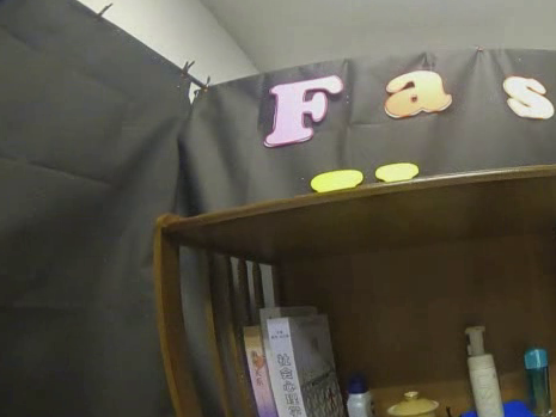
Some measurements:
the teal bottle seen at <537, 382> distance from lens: 42.0 centimetres
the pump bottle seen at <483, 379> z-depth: 46.7 centimetres
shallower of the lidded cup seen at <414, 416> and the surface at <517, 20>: the lidded cup seen at <414, 416>
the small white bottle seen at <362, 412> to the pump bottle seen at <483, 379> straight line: 19.6 centimetres
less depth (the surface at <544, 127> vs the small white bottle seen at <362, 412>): the small white bottle seen at <362, 412>
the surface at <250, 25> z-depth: 285.2 centimetres
